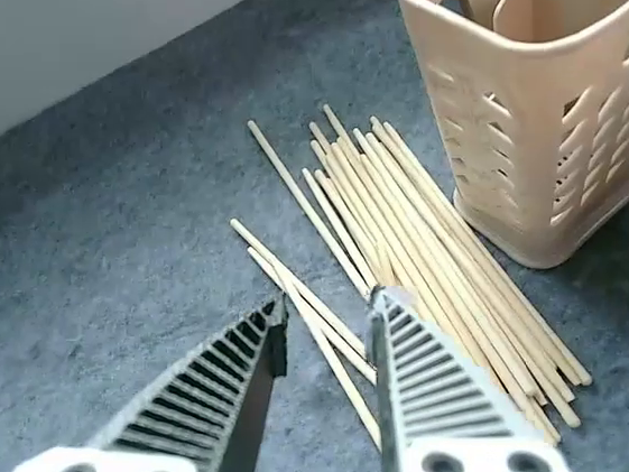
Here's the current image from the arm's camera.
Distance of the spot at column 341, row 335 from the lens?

Approximately 0.279m.

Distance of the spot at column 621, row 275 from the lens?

Approximately 0.249m.

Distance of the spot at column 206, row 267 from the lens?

Approximately 0.333m.

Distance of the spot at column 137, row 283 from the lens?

Approximately 0.347m.

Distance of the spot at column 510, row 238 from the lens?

Approximately 0.255m.

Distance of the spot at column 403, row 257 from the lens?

Approximately 0.279m.

